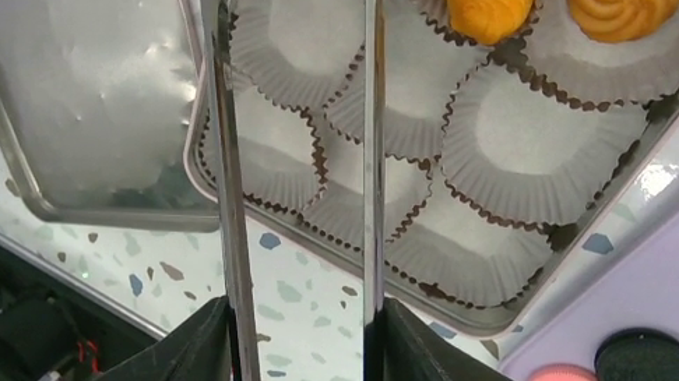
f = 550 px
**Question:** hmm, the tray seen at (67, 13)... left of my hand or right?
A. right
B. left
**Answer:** B. left

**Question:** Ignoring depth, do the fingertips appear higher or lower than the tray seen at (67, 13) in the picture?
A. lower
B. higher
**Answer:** A. lower

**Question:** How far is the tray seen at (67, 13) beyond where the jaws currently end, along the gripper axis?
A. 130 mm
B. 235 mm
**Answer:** B. 235 mm

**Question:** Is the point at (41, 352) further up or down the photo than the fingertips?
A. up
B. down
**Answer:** B. down

